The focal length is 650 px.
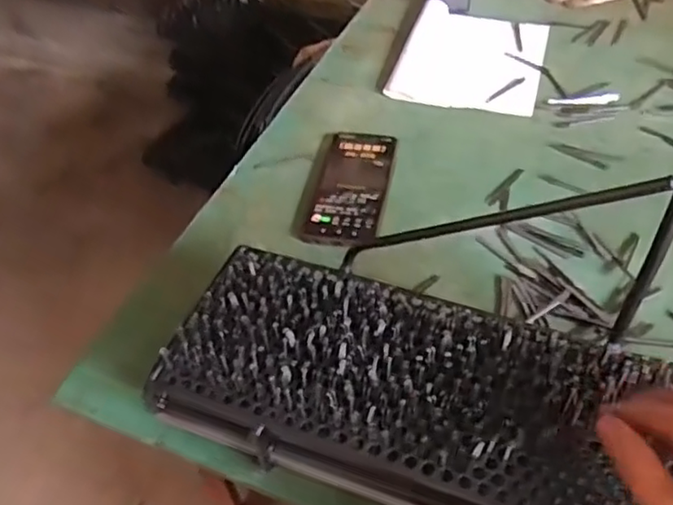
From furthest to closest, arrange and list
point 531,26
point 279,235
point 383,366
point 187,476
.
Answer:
point 187,476 → point 531,26 → point 279,235 → point 383,366

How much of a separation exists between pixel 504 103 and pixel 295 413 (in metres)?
0.488

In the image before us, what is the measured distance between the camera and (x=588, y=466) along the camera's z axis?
15.64 inches

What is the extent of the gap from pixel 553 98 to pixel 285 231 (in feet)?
1.199

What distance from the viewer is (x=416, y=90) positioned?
780 mm

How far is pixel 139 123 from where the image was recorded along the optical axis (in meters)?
1.701

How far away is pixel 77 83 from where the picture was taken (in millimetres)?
1890

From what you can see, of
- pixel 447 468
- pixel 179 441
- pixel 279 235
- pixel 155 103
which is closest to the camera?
pixel 447 468

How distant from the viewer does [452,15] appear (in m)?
0.886

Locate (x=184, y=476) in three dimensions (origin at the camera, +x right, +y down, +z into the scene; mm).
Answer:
(-250, 369, 1076)

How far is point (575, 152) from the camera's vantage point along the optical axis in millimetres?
693

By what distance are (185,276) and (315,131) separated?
0.247m

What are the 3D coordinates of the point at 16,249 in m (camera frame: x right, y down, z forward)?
(-0.720, -0.006, 1.488)

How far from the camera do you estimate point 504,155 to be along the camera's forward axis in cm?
69.5

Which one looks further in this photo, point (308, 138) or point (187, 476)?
point (187, 476)

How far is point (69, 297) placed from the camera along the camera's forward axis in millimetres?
1416

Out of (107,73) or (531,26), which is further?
(107,73)

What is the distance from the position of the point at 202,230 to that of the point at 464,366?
0.315 metres

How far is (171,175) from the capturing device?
5.081ft

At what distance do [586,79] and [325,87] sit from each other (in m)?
0.319

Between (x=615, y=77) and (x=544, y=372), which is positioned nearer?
(x=544, y=372)

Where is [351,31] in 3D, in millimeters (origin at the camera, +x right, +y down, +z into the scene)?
(22, -307, 898)

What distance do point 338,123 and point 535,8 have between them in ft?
1.211
